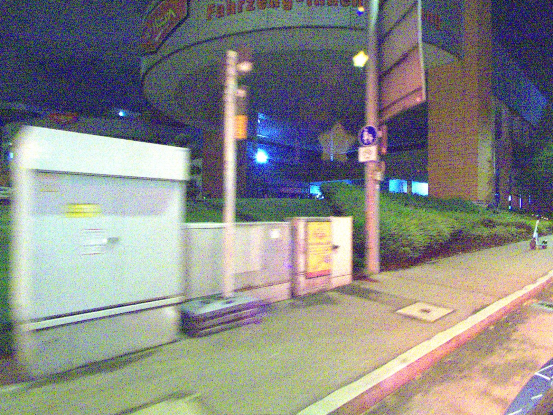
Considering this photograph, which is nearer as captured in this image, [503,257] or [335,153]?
[503,257]

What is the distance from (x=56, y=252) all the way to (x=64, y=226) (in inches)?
8.4

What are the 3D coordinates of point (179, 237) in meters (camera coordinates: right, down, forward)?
(-0.98, 0.29, 3.47)

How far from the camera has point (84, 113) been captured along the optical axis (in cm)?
281

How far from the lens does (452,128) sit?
2391 centimetres

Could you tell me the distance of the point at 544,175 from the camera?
28964mm

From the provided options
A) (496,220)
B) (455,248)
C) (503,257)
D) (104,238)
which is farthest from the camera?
(496,220)

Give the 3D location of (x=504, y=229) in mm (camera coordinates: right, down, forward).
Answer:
(11029, 1044, 16830)

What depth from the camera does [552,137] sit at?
90.9ft

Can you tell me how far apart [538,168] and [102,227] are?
115ft

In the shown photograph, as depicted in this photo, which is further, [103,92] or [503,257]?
[503,257]

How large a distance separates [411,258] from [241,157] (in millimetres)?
38049

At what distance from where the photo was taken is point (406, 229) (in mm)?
8223

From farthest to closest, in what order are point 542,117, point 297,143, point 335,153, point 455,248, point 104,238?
point 335,153, point 297,143, point 542,117, point 455,248, point 104,238

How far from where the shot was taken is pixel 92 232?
2918mm

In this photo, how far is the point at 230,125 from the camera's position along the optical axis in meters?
4.01

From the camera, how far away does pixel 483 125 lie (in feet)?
75.8

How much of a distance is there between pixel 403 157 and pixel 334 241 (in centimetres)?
3917

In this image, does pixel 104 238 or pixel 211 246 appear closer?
pixel 104 238

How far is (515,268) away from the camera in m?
8.12

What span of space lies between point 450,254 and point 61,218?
10.0m

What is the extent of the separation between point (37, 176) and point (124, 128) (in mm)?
49678

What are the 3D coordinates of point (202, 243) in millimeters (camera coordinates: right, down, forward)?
(-895, 413, 4098)
